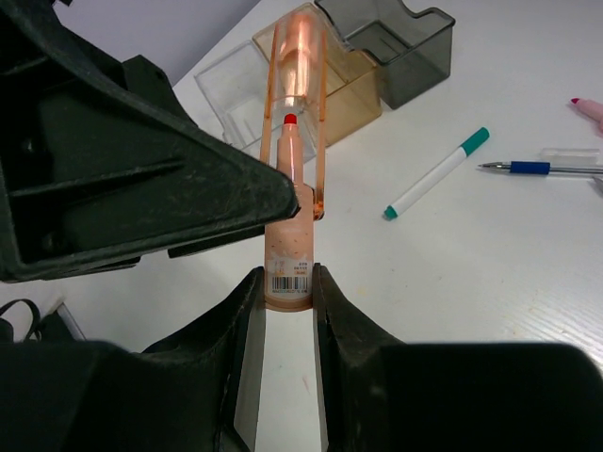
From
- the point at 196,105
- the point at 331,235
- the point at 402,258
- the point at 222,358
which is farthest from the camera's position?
the point at 196,105

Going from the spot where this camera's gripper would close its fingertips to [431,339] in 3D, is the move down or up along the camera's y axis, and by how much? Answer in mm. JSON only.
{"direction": "down", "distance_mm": 64}

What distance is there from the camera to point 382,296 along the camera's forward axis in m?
0.305

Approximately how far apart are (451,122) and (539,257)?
0.154m

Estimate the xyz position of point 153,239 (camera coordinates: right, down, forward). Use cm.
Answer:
(-4.5, 0.3, 11.0)

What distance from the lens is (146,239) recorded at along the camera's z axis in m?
0.110

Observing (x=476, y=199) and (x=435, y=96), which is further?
(x=435, y=96)

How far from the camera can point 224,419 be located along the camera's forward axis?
0.074m

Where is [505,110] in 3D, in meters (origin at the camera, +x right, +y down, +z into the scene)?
(0.191, -0.111, 0.349)

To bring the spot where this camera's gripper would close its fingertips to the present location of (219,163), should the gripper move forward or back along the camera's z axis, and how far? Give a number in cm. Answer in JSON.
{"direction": "back", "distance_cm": 4.0}

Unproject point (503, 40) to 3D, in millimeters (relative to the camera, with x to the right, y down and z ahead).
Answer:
(212, -200, 390)

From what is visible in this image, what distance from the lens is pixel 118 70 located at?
6.77 inches

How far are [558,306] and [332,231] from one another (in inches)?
7.27

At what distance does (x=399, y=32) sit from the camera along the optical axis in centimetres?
43.4

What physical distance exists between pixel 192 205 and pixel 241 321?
3.8cm

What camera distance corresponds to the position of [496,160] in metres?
0.328

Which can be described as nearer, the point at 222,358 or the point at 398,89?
the point at 222,358

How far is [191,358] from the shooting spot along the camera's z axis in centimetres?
6.4

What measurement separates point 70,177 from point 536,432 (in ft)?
0.419

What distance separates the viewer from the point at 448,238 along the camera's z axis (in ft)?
1.015

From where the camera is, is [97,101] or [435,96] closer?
[97,101]

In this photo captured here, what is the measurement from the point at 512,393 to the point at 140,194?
0.108 metres

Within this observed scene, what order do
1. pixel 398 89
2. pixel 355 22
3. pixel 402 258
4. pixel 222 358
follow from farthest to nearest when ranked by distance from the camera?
pixel 355 22, pixel 398 89, pixel 402 258, pixel 222 358

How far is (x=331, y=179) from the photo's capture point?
0.378 meters

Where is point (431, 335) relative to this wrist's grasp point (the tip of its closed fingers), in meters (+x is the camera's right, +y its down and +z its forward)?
(0.102, 0.061, 0.130)

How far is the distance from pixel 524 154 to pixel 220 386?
340 mm

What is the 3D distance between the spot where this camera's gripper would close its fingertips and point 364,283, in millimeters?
177
